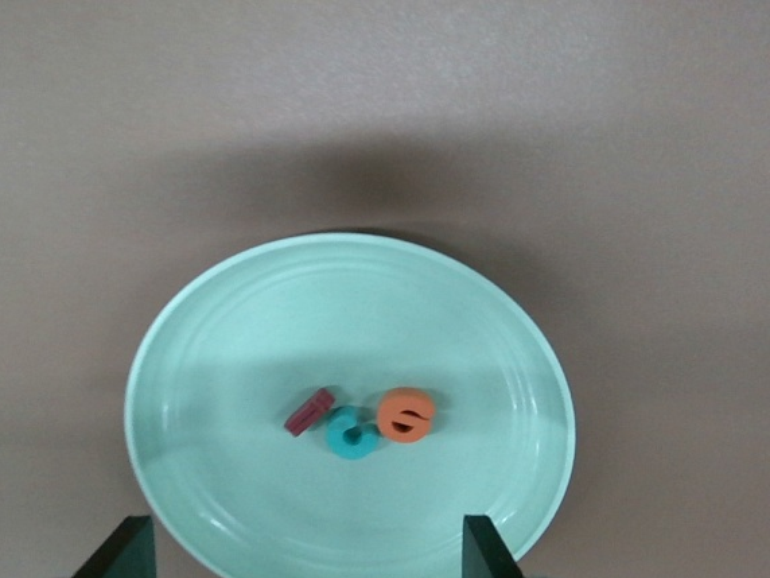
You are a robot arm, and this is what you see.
distance gripper fingertips→the green plate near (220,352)? No need to be exact. Tell me briefly. Answer: Around 95 mm, I'd say.
